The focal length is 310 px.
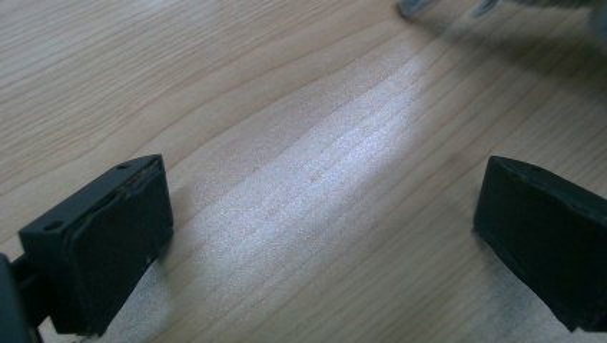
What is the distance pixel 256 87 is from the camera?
116 mm

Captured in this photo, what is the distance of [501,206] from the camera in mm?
76

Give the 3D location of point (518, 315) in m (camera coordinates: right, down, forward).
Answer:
(0.061, 0.041, 0.088)

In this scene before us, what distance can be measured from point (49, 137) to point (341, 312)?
0.11m

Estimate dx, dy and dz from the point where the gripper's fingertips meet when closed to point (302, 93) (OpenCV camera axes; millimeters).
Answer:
(-10, -31, 4)

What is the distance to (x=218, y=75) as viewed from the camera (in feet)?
0.39

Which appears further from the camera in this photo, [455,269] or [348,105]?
[348,105]

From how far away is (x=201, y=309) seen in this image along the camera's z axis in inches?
3.43

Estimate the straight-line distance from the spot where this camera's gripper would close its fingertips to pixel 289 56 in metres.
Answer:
0.05

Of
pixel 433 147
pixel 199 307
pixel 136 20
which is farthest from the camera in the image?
pixel 136 20

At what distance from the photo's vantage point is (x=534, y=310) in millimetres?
88

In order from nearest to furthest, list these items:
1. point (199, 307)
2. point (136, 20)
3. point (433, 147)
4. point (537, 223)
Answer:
1. point (537, 223)
2. point (199, 307)
3. point (433, 147)
4. point (136, 20)

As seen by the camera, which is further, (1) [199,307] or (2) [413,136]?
(2) [413,136]

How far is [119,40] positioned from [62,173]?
0.190ft

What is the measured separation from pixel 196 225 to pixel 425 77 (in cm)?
9.9

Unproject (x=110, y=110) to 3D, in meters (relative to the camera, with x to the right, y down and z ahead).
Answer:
(-0.069, -0.022, 0.111)

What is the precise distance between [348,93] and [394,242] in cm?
5.6

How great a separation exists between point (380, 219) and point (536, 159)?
60 millimetres

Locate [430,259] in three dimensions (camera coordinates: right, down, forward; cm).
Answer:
(3.8, 2.7, 9.3)

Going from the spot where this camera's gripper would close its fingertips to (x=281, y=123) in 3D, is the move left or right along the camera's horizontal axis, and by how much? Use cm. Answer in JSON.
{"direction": "left", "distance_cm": 1.8}

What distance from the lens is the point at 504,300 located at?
0.09 m

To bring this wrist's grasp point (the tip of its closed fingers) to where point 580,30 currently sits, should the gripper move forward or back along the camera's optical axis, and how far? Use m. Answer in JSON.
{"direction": "forward", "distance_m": 0.018}

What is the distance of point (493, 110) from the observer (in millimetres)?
114

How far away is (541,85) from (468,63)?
2.8cm

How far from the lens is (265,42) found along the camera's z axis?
12.5 cm

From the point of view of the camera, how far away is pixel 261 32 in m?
0.13
